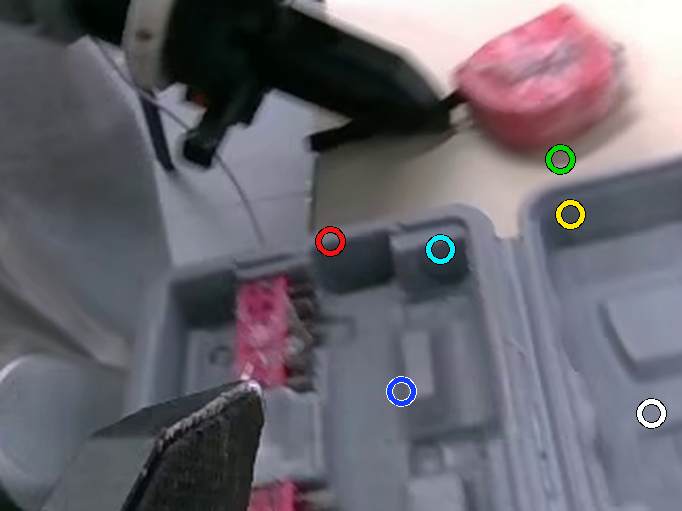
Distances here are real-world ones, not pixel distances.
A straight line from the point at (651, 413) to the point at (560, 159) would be 122 mm long.
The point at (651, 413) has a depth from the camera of 229 mm.
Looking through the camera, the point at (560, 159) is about 318 mm away.
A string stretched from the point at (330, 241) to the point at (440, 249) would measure 36 mm.
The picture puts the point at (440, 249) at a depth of 269 mm.
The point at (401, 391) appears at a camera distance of 259 mm.
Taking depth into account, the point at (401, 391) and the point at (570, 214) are 80 mm apart.
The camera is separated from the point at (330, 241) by 278 mm.
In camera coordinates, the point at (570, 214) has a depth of 266 mm.
